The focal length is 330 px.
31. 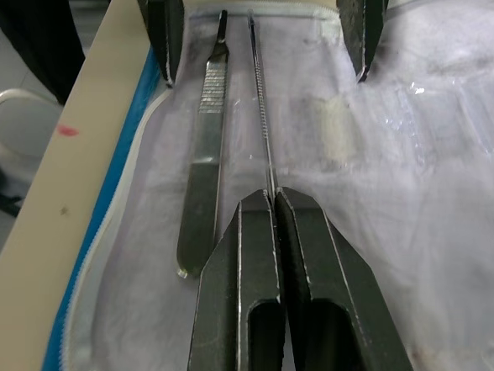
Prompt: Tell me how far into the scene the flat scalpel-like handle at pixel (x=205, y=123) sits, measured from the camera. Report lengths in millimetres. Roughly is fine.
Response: 123 mm.

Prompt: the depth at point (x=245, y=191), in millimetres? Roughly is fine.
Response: 107 mm.

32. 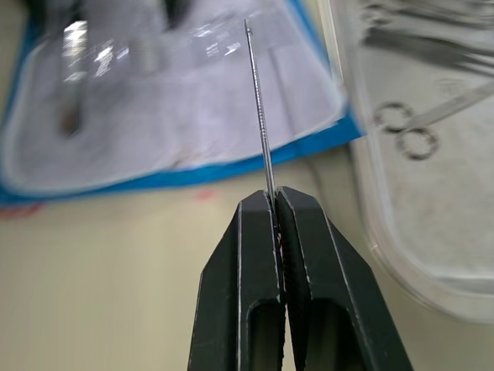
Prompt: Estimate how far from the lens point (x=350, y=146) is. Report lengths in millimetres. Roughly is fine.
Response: 187 mm.

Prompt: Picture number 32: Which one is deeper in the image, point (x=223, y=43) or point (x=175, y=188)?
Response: Point (x=223, y=43).

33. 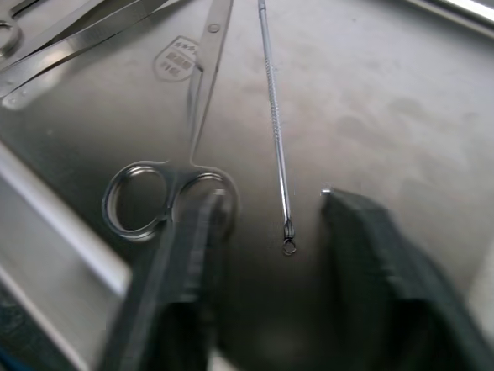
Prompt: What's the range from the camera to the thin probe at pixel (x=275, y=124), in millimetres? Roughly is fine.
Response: 123 mm.

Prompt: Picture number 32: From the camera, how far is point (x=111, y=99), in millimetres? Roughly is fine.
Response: 187 mm.

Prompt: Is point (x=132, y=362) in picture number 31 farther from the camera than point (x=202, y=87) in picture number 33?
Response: No.

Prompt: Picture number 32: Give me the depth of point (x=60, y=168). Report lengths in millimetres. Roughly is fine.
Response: 166 mm.

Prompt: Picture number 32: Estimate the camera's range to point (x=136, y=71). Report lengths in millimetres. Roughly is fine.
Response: 197 mm.

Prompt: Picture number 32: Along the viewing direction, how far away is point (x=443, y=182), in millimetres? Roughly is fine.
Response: 193 mm.

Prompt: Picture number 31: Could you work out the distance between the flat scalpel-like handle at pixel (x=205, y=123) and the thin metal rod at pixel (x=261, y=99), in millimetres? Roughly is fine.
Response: 24 mm.

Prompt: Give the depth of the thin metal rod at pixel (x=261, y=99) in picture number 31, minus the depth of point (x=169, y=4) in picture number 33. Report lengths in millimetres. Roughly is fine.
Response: -23 mm.

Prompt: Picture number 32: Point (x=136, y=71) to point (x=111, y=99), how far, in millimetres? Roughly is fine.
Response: 25 mm.

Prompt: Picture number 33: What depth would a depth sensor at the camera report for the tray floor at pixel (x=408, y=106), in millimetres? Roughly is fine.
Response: 124 mm.

